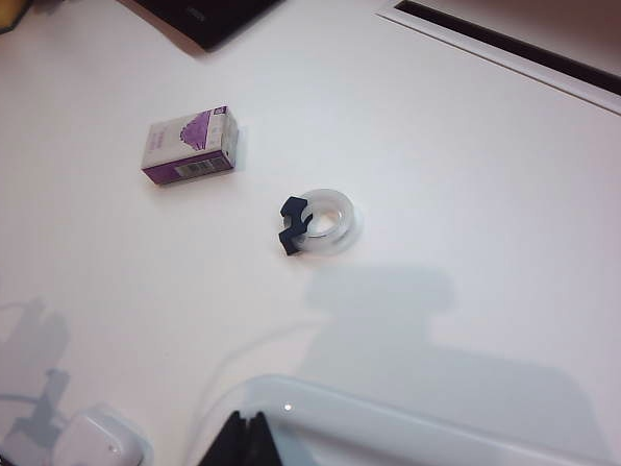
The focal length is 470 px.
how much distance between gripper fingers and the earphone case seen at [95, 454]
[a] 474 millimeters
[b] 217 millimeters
b
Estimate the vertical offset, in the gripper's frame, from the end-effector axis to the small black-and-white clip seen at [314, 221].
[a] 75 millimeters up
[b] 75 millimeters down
b
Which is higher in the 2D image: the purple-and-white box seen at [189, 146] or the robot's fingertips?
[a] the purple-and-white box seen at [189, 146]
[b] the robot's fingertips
a
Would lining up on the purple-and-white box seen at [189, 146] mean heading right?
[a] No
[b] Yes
a
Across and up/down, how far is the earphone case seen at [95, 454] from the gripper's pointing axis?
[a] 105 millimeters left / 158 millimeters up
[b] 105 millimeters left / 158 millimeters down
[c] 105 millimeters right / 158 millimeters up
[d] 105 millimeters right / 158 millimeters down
b
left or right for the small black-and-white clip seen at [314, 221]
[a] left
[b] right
b
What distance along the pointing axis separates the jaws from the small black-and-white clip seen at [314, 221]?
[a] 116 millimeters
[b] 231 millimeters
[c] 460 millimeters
b
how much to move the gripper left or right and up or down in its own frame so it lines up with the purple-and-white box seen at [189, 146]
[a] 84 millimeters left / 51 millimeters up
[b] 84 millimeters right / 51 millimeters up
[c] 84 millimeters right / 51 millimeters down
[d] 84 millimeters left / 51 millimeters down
d
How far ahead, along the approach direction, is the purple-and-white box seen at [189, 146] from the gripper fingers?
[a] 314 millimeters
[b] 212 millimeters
a
